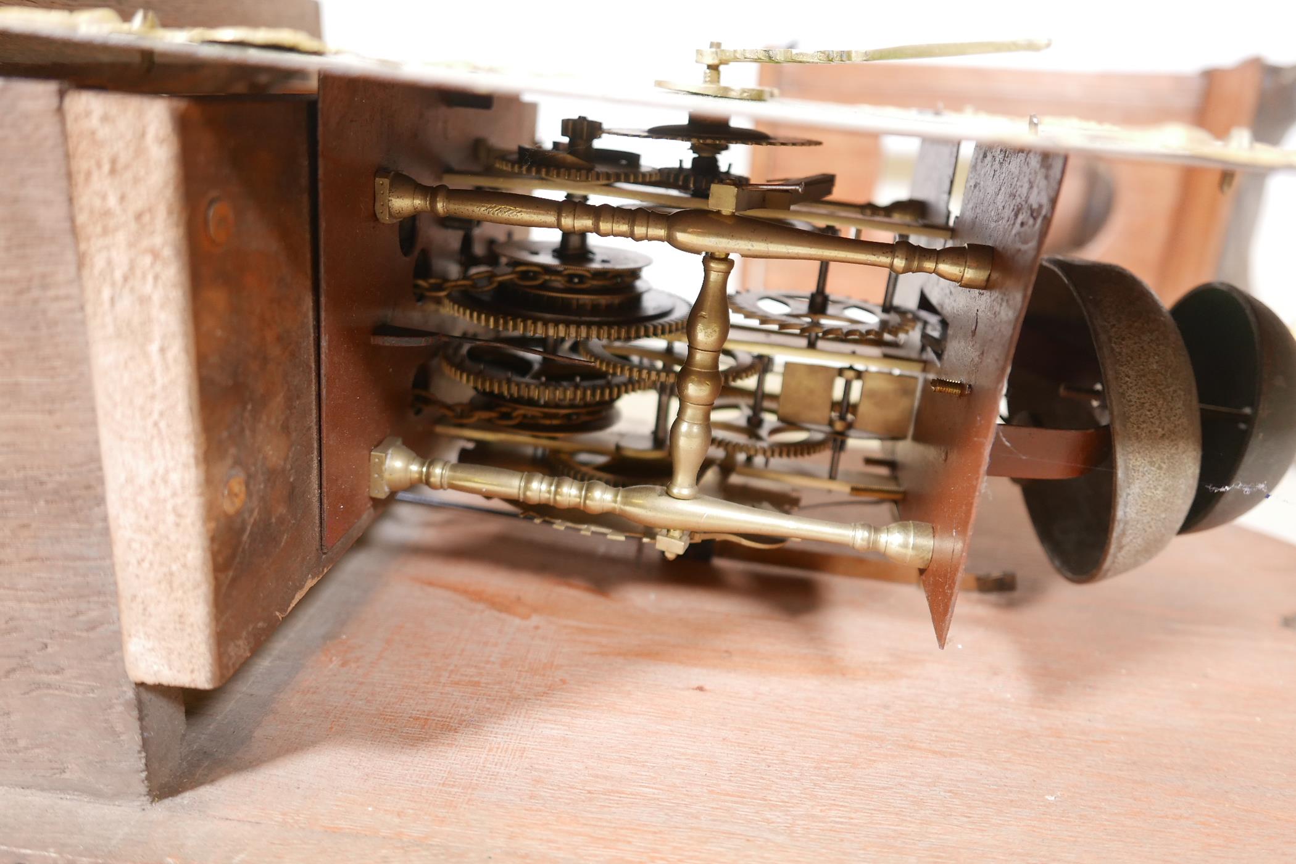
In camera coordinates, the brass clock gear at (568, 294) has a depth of 13.3 inches.
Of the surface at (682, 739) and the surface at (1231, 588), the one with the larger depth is the surface at (1231, 588).
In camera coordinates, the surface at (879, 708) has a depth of 12.4 inches.
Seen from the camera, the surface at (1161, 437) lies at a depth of 12.0 inches.
